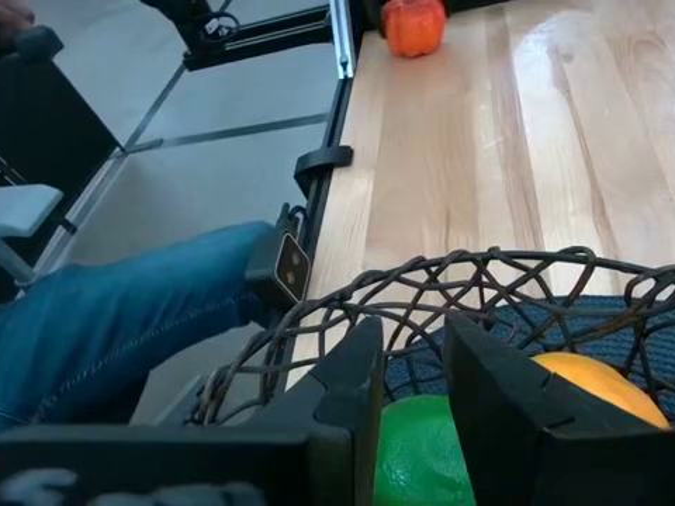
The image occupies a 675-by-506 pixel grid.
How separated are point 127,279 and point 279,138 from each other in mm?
1353

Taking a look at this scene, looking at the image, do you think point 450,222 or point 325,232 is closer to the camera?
point 450,222

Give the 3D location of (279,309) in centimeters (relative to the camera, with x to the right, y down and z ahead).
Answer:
(-4.4, 4.3, 34.9)

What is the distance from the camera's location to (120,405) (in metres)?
0.723

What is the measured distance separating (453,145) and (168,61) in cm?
285.7

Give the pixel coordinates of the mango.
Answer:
(602, 385)

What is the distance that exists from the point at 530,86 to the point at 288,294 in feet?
1.029

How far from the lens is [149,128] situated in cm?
234.4

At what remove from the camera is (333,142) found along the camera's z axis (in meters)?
0.477

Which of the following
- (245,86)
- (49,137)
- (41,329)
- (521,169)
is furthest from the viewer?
(245,86)

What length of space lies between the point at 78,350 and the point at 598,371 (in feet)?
2.230

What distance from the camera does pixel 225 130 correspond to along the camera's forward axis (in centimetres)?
211.8

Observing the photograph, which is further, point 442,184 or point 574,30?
point 574,30

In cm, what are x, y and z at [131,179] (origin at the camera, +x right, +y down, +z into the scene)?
(-91.4, -32.9, 208.3)

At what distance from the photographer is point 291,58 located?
2.360m

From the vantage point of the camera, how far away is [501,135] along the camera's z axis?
404 mm

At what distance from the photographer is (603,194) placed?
33.1 cm

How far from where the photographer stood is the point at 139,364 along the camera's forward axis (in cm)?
69.8
